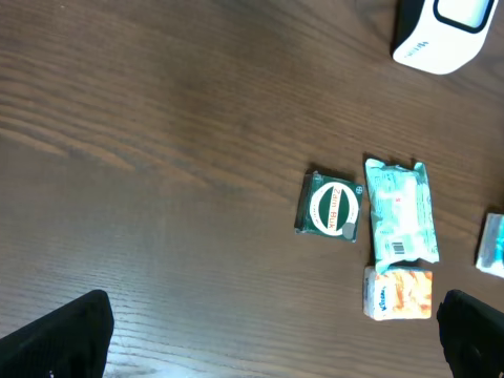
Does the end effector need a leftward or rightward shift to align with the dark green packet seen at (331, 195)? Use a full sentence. Measured against the claw, the dark green packet seen at (331, 195) lies right.
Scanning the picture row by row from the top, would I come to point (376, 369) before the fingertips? No.
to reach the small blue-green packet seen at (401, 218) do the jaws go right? yes
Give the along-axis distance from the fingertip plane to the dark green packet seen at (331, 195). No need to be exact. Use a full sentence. Counting only the direction the gripper points, the dark green packet seen at (331, 195) is ahead of the jaw tips by 25 cm.
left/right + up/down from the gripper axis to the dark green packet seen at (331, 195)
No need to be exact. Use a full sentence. To center the dark green packet seen at (331, 195) on the tool axis, the gripper moves 6 cm to the right and 9 cm down.
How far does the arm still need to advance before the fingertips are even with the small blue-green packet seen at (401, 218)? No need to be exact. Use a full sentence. In the gripper's forward direction, the gap from the tips to the small blue-green packet seen at (401, 218) measures 25 cm.
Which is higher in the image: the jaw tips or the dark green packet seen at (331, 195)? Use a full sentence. The dark green packet seen at (331, 195) is higher in the image.
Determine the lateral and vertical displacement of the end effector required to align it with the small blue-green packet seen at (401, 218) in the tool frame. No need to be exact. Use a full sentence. In the end effector's frame, pointing the fingers straight at the small blue-green packet seen at (401, 218) calls for a shift of 14 cm to the right and 12 cm down.
